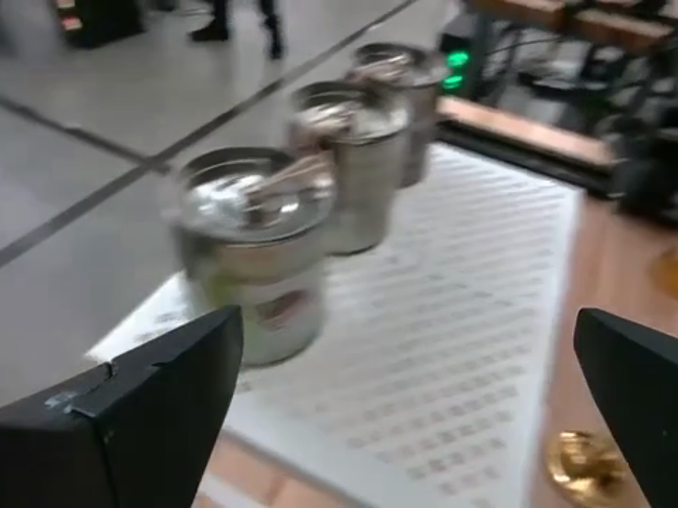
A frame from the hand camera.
Query: depth from camera for the point at 564,473
Tell me briefly.
Result: About 38.0cm.
Query: Which is closer to where the photo was taken from, the point at 69,136 or the point at 376,431? Tell me briefly.
Result: The point at 376,431 sits closer.
Query: What's the range from the camera to the point at 55,107? Tell me briefly.
Result: Approximately 235.1cm.
Query: Verify: the point at 367,212 has smaller depth from the camera than the point at 194,433.
Result: no
Query: Straight-line distance, the point at 194,433 to the point at 367,212? Tell me briefly.
Result: About 22.8cm.
